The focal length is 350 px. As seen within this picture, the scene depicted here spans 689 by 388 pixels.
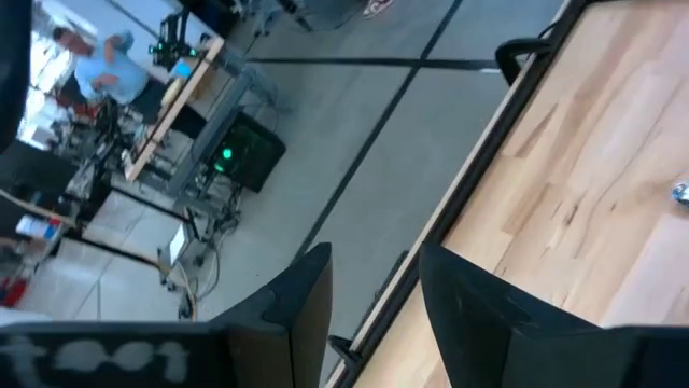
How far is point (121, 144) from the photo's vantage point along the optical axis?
2833 millimetres

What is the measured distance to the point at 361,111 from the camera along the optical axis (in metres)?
2.486

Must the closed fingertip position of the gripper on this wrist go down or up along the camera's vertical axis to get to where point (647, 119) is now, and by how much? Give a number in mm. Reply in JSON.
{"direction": "up", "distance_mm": 120}

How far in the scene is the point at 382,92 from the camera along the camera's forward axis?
2417mm

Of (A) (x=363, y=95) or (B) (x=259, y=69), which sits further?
(B) (x=259, y=69)

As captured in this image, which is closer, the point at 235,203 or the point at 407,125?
the point at 407,125

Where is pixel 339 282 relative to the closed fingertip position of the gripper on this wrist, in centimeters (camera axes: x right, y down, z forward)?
(-4.9, 44.1, 176.8)

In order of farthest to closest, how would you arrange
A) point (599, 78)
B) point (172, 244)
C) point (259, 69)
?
1. point (259, 69)
2. point (172, 244)
3. point (599, 78)

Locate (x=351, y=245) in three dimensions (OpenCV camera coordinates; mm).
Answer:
(26, 266, 1949)

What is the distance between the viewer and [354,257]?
1.891 meters

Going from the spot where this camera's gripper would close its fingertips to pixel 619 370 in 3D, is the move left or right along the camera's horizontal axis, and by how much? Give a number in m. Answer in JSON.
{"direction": "right", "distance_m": 0.021}

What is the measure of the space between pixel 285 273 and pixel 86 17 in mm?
3920

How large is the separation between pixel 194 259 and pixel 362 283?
6.763 ft

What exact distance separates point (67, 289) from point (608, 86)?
19.441 ft

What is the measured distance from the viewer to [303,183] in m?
2.558

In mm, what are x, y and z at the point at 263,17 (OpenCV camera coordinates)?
(-1153, -2472, 4779)

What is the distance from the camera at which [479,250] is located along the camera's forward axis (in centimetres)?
51.3

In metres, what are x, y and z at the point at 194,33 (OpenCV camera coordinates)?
(-1.267, -1.356, 2.875)

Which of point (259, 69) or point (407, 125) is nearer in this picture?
point (407, 125)

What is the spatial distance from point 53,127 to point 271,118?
1.862 meters

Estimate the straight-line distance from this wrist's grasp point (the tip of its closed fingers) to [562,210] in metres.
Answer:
0.448

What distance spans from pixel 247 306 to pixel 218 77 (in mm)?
3245

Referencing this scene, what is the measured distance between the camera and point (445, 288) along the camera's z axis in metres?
0.085

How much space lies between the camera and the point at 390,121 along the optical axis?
2.217 m

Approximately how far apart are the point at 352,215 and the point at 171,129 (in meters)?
1.716

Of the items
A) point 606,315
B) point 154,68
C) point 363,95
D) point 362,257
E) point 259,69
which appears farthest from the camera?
point 259,69

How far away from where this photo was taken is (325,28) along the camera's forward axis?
3.610 metres
